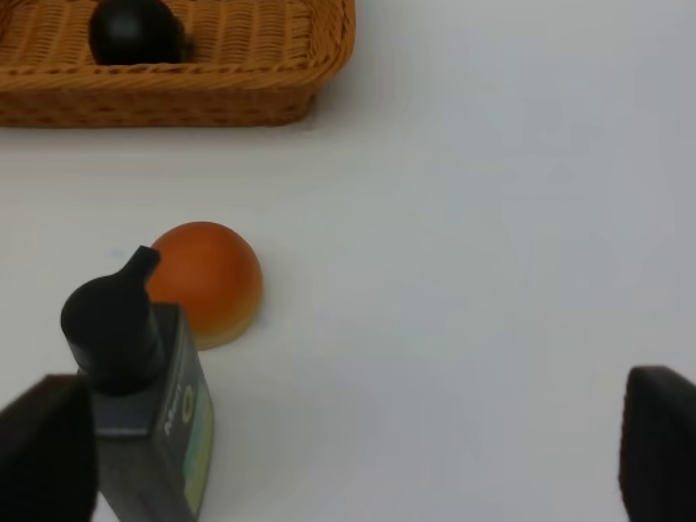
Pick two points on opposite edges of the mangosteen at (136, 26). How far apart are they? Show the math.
Real span ~ 6.0 cm
Endpoints: (89, 29), (180, 25)
Apparent span = sqrt((180 - 89)**2 + (29 - 25)**2) = 91 px
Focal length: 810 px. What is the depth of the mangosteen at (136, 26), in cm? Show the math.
Depth = focal length * real span / apparent span = 810 * 6.0 / 91 = 53.4 cm
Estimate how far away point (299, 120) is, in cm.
55.4
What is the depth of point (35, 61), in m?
0.606
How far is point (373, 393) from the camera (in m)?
0.415
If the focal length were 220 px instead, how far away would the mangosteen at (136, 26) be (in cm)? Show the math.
Depth = focal length * real span / apparent span = 220 * 6.0 / 91 = 14.5 cm
